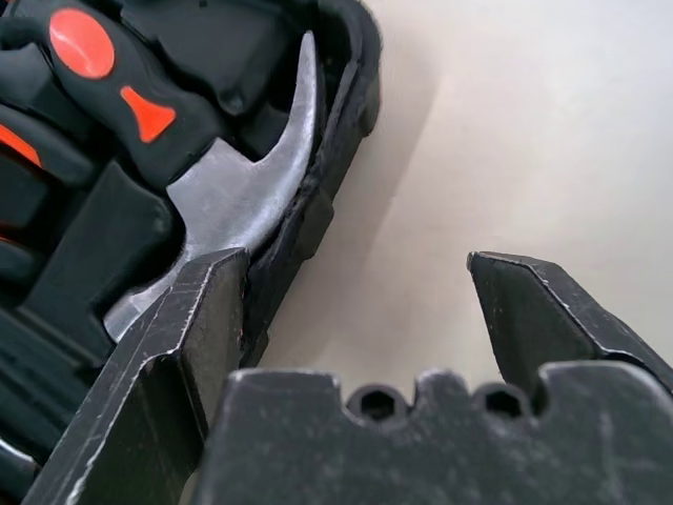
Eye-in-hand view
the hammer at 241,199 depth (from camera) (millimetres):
118
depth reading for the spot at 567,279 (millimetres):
75
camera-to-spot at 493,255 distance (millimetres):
99
